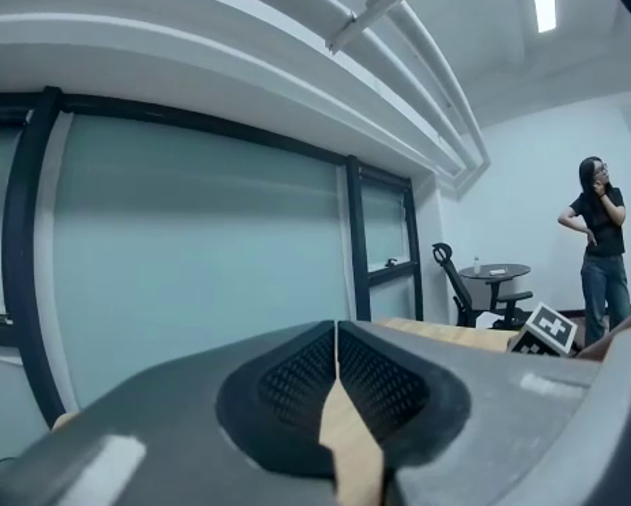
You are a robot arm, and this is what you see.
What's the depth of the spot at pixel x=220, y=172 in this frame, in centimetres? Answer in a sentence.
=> In camera coordinates, the spot at pixel x=220, y=172 has a depth of 87.2 cm.
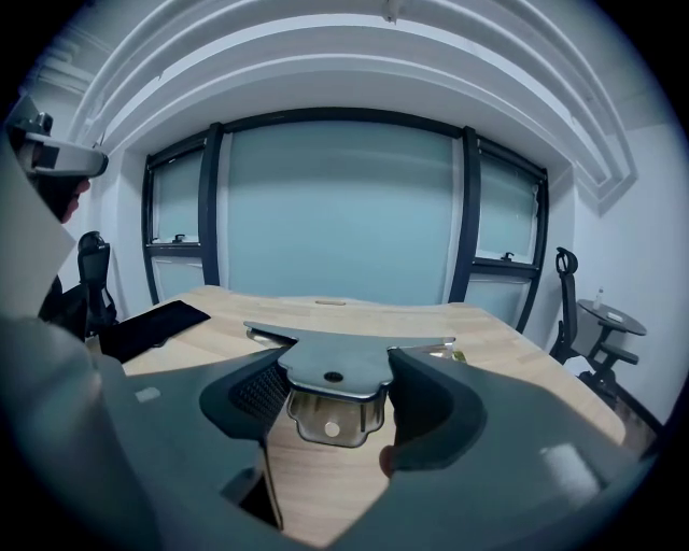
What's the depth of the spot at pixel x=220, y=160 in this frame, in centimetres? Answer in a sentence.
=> In camera coordinates, the spot at pixel x=220, y=160 has a depth of 81.6 cm.
